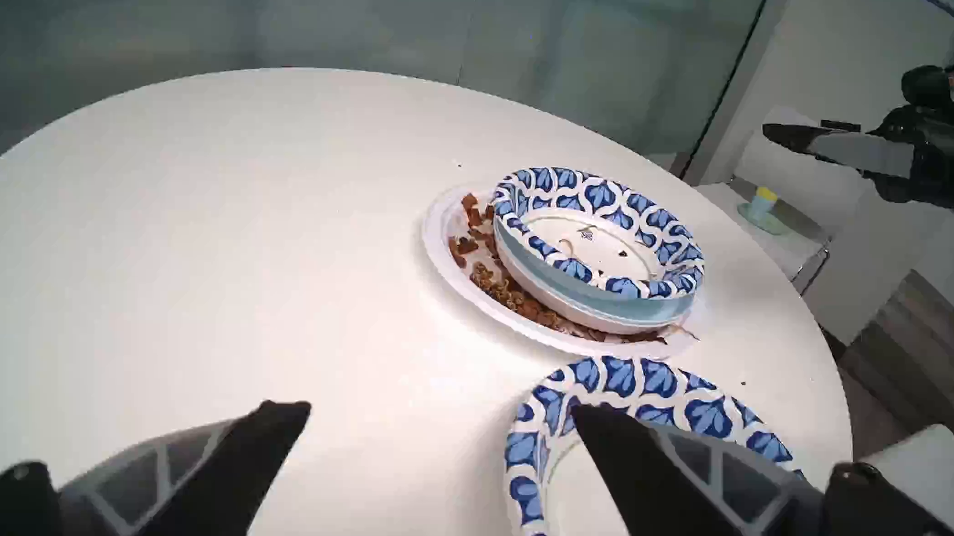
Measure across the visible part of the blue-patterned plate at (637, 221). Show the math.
Physical span ≈ 17.3 cm
Edge pixels: (493, 194), (700, 283)
Apparent span = √((700 - 493)² + (283 - 194)²) = 225 px
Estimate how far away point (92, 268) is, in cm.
29.0
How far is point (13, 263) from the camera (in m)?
0.274
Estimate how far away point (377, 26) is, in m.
0.838
